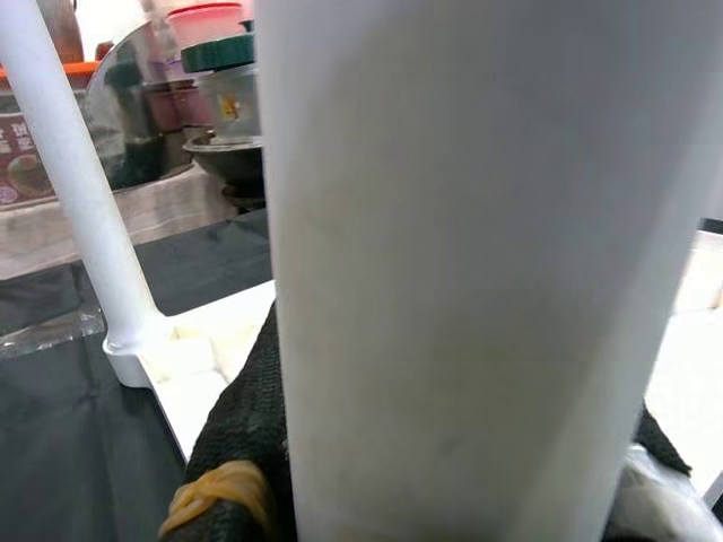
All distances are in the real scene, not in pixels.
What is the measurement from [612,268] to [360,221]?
27 millimetres

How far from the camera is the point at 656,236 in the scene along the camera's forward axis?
47 millimetres

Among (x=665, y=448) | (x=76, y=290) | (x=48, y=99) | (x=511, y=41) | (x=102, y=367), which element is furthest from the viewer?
(x=76, y=290)

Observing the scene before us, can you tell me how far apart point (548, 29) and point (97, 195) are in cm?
30.4

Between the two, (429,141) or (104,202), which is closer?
(429,141)

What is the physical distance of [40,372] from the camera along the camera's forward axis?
38.4 cm

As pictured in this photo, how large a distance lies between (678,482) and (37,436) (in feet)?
1.243

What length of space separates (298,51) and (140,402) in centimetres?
35.4

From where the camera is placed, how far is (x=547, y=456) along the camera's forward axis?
5.6cm

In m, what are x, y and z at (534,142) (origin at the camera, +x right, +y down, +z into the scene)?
(0.016, -0.011, 0.043)

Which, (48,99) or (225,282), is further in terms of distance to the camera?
(225,282)

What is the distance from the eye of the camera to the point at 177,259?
59.3 centimetres

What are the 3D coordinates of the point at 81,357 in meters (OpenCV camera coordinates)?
(-0.250, 0.081, 0.399)

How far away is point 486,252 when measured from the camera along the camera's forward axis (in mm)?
46

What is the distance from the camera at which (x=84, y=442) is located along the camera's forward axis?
12.04 inches

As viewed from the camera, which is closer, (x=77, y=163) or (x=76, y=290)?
(x=77, y=163)

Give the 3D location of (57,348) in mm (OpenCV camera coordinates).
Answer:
(-284, 77, 417)

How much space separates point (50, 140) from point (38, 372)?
0.742 ft

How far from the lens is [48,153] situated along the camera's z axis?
10.29 inches

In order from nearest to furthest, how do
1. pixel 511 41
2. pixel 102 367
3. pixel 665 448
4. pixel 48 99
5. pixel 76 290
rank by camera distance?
pixel 511 41
pixel 665 448
pixel 48 99
pixel 102 367
pixel 76 290

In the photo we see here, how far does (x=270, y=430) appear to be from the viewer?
6.5cm

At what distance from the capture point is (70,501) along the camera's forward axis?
10.33 inches

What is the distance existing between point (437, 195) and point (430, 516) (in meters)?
0.041
